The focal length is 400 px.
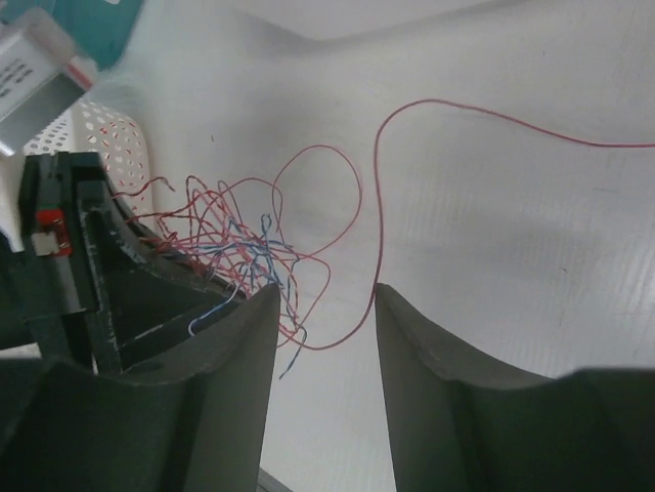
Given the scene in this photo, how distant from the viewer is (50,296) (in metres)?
0.161

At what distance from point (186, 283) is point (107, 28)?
0.356 metres

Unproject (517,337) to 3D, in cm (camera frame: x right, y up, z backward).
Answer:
(10.7, -5.3, -22.8)

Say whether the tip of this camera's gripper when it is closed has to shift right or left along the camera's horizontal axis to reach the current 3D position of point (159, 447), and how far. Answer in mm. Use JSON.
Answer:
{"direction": "left", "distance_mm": 22}

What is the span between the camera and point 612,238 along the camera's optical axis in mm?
201

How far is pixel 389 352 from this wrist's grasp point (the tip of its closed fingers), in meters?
0.037

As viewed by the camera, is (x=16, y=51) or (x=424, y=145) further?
(x=424, y=145)

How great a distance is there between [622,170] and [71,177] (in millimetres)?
251

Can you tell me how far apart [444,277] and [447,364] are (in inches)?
7.11

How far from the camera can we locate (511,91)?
0.734 feet

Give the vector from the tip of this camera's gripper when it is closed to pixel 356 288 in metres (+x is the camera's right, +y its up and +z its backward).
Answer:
(0.020, -0.013, -0.134)

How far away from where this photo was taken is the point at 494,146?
230 millimetres

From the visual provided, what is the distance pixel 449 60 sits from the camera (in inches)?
9.55

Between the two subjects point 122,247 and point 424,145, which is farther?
point 424,145

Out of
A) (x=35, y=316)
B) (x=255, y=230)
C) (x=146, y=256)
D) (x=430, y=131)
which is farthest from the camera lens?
(x=255, y=230)

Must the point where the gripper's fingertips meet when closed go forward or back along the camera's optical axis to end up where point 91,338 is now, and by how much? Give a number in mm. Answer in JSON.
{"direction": "forward", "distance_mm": 28}

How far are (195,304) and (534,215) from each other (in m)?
0.191

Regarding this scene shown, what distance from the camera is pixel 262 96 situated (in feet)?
1.067

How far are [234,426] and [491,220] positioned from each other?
19.6 centimetres

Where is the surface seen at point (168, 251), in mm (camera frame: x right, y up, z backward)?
(-84, -3, -209)

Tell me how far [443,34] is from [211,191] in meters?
0.223

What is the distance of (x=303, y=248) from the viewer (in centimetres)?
30.7

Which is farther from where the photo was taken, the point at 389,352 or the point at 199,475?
the point at 389,352

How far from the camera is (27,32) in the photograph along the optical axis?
129 mm

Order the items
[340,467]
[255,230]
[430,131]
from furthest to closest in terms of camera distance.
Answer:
[255,230]
[340,467]
[430,131]

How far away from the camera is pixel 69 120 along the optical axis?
0.336 m

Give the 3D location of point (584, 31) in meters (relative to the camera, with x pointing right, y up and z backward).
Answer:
(0.129, 0.108, -0.203)
